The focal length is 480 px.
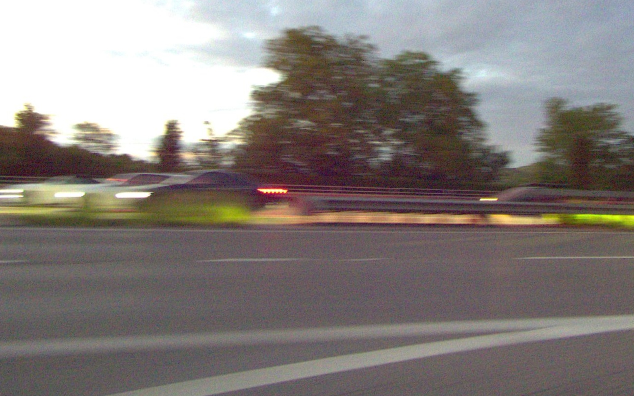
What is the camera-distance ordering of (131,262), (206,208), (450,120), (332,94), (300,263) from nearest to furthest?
(131,262)
(300,263)
(206,208)
(450,120)
(332,94)

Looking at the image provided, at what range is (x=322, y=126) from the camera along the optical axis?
3427 cm

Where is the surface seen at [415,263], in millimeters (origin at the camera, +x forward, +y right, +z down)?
(7884, 1581, 1022)

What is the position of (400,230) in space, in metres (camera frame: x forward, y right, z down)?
(12.33, 2.12, 0.79)

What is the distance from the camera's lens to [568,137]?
50.3 m

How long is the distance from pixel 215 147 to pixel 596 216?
30.6 m

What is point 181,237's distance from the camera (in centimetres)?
978

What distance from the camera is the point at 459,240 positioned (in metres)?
11.0

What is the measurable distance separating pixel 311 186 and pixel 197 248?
1059 inches

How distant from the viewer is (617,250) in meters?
10.4

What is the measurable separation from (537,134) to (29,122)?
162ft

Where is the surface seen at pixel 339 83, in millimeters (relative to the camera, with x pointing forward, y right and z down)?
(36208, 1632, -8301)

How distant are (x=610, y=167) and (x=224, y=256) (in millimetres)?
50966

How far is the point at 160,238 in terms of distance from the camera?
9415mm

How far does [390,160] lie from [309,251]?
4157cm

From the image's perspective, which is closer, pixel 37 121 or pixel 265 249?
pixel 265 249

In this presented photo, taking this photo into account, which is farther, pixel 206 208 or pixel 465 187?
pixel 465 187

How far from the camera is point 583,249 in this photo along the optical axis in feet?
33.9

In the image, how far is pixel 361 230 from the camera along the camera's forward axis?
40.1 feet

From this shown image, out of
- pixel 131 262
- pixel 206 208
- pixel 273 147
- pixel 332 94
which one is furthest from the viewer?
pixel 332 94

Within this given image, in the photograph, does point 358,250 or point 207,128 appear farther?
point 207,128

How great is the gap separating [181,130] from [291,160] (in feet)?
30.5

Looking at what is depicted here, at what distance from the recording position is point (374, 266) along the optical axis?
7.54 m
